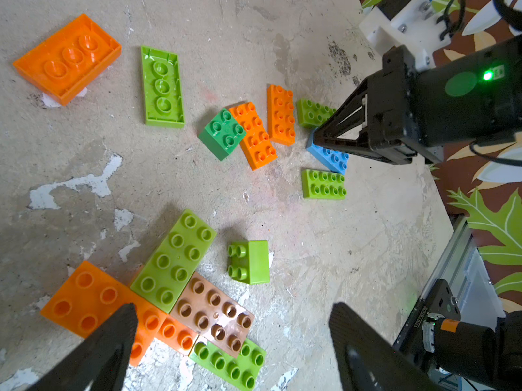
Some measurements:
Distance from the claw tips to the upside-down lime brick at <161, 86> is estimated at 18.0 cm.
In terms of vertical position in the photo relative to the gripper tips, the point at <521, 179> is further up.
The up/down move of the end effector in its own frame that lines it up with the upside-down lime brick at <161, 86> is 7.8 cm up.
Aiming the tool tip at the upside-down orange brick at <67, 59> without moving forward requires 12.0 cm to the left and 9.7 cm up.
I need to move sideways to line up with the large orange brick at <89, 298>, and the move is 8.8 cm to the left.
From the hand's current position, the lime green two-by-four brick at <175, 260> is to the left.
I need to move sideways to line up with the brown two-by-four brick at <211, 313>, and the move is 1.9 cm to the left.
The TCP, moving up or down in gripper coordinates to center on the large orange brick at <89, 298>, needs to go 2.4 cm down.
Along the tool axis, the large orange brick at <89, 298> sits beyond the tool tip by 2.8 cm.
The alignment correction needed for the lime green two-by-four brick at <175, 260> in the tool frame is 4.4 cm to the left and 2.6 cm down.
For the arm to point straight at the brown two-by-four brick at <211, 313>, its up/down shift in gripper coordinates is 6.3 cm down.
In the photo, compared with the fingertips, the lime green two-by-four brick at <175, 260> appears higher.
